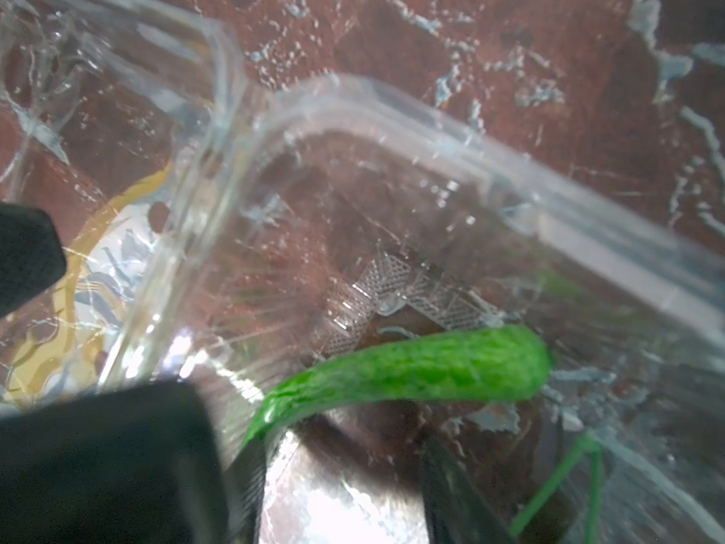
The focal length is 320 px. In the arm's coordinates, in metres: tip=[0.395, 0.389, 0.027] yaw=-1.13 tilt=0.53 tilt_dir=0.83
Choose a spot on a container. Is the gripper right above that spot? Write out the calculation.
Container: pixel (283, 229)
Spot straight below the gripper: (349, 439)
Error right in the picture ≈ -0.022 m
Error up in the picture ≈ 0.063 m
Picture right, in the arm's axes = (cos(yaw), sin(yaw)) = (cos(-1.13), sin(-1.13)) = (0.427, -0.904)
Picture up, in the arm's axes = (-sin(yaw), cos(yaw)) = (0.904, 0.427)
Move = error right × picture right + error up × picture up = -0.022 × (0.427, -0.904) + 0.063 × (0.904, 0.427) = (0.048, 0.047) m
New position = tip + move = (0.395, 0.389) + (0.048, 0.047) = (0.443, 0.436) m
Length of the move = √(0.048² + 0.047²) = 0.067 m
Lined up (within 0.02 m)? 0.067 ≥ 0.02, so no
